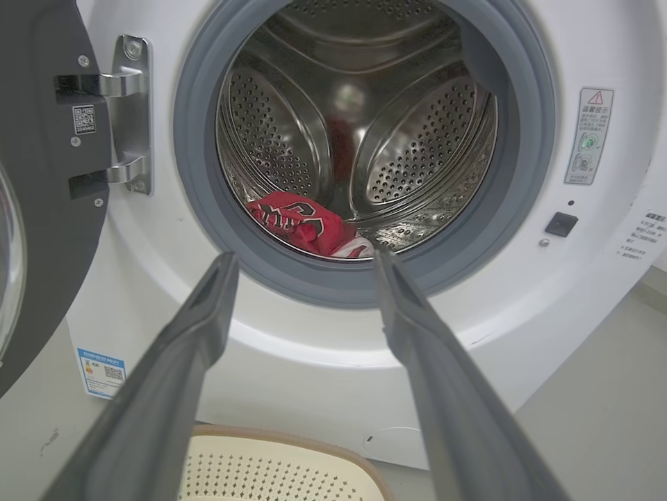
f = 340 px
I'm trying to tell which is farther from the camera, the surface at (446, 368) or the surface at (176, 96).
The surface at (176, 96) is further away.
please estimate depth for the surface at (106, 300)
I'd estimate 39.9 cm.
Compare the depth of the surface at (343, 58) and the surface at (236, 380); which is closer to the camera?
That would be the surface at (236, 380).
